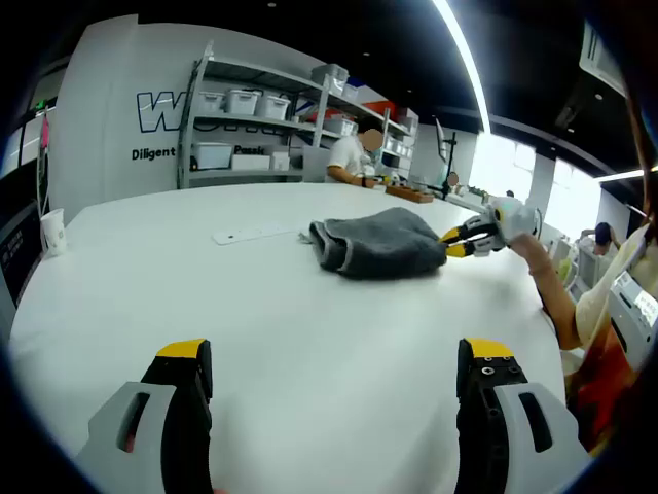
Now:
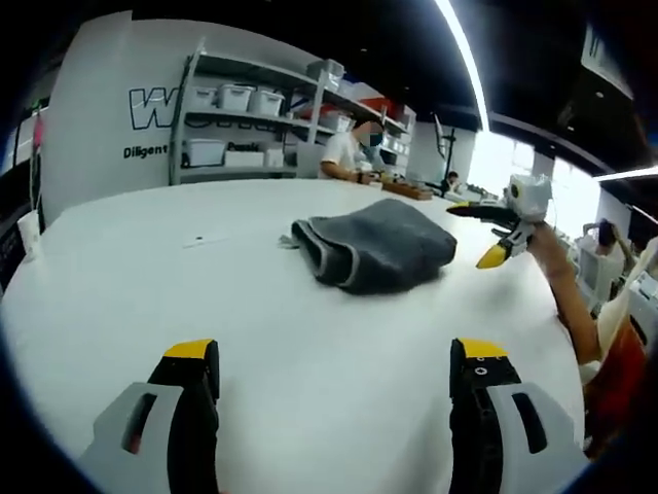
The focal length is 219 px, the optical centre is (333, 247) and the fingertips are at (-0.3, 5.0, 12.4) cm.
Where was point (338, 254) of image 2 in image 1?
[340, 247]
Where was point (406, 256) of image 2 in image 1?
[406, 254]
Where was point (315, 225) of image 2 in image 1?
[328, 226]
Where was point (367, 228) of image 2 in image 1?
[373, 229]
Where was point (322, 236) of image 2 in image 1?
[335, 235]
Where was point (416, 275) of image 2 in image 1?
[416, 271]
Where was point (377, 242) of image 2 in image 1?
[382, 241]
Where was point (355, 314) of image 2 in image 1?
[363, 302]
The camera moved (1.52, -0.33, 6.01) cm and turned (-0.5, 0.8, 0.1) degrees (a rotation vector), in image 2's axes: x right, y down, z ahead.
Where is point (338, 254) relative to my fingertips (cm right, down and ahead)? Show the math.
In image 1: (340, 247)
Lens distortion: small
Corrected for the turn = (340, 247) rotated by (0.5, -0.8, -0.1) degrees = (337, 245)
Shift in y = 245 - 254 = -9 px, too small to triangulate
Estimated depth: about 25.1 cm
Right of the camera = (x - centre x) * depth / focal length = (338 - 333) * 25.1 / 219 = 0.6 cm
Down from the camera = (y - centre y) * depth / focal length = (254 - 247) * 25.1 / 219 = 0.8 cm
Offset = (right, down, depth) - fingertips = (0.6, 0.8, 25.1) - (-0.3, 5.0, 12.4) = (0.9, -4.2, 12.7) cm
Between the fingers? no
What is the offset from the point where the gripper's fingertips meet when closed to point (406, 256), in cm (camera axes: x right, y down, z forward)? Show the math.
In image 1: (406, 254)
Lens distortion: small
Corrected for the turn = (406, 254) rotated by (0.5, -0.8, -0.1) degrees = (403, 252)
Shift in y = 252 - 256 = -4 px, too small to triangulate
Estimated depth: about 27.1 cm
Right of the camera: about 9.5 cm
Down from the camera: about 1.2 cm
Offset = (right, down, depth) - fingertips = (9.5, 1.2, 27.1) - (-0.3, 5.0, 12.4) = (9.8, -3.8, 14.7) cm
Between the fingers? no
